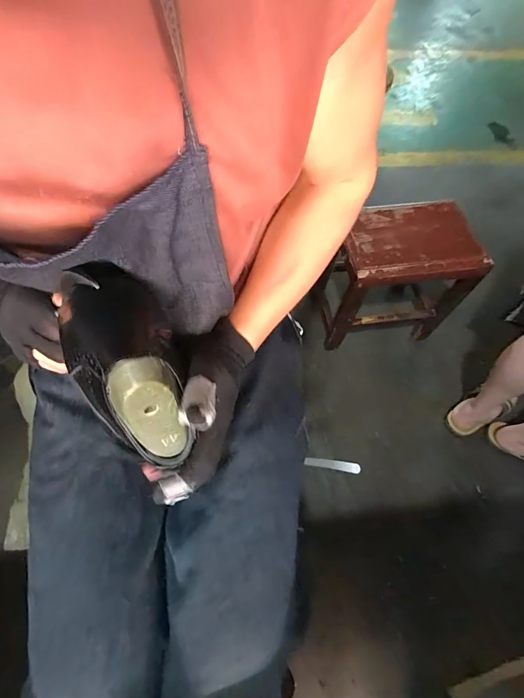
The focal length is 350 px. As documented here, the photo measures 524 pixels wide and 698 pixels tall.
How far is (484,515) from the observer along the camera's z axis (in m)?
1.071

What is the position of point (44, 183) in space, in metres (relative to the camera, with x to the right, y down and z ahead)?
(-0.130, -0.099, 0.203)

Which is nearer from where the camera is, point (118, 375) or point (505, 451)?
point (118, 375)

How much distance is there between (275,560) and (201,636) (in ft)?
0.292

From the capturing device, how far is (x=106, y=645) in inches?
11.44

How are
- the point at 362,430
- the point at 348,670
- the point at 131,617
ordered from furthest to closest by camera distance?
the point at 362,430 > the point at 348,670 > the point at 131,617

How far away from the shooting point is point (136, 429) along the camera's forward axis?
267 millimetres

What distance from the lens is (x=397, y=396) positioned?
1.248 m

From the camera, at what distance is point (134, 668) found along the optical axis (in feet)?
0.963

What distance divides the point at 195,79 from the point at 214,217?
78 millimetres

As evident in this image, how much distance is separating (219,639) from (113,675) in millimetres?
87

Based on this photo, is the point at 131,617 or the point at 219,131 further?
the point at 131,617

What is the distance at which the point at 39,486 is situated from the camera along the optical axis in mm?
358

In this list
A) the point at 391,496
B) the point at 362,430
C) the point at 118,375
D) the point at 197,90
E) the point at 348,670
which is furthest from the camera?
the point at 362,430

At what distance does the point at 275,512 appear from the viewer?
0.373 m

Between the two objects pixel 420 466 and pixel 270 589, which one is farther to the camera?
pixel 420 466

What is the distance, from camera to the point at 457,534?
1.039 meters

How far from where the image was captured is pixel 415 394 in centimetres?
124.1

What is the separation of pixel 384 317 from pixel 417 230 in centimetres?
28.4

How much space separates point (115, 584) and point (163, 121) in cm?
36.8

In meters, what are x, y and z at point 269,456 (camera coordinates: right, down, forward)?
(0.008, 0.119, 0.395)

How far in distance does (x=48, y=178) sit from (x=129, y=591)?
34.6 centimetres

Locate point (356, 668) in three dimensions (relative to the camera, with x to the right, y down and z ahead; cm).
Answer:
(21.0, 71.8, 81.5)
